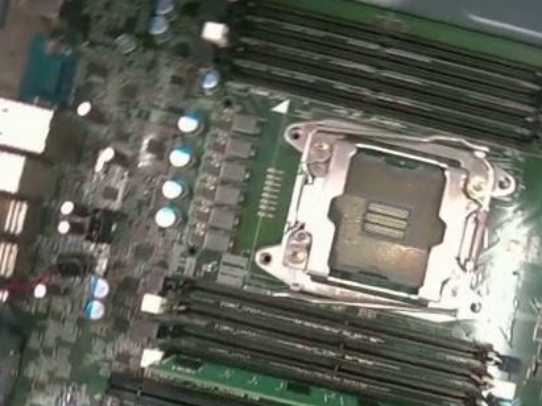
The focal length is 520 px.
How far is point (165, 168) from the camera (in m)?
0.230
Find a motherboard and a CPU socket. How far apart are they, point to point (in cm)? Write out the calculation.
Motherboard: pixel (331, 210), depth ≈ 22.8 cm
CPU socket: pixel (384, 227), depth ≈ 22.8 cm
Gap in the image plane ≈ 2.4 cm
Depth gap = 22.8 - 22.8 = 0.0 cm
Distance = sqrt(gap in the image plane^2 + depth gap^2) = sqrt(2.4^2 + 0.0^2) = 2.4 cm
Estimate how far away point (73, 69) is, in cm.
23.0
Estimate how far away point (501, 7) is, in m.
0.213
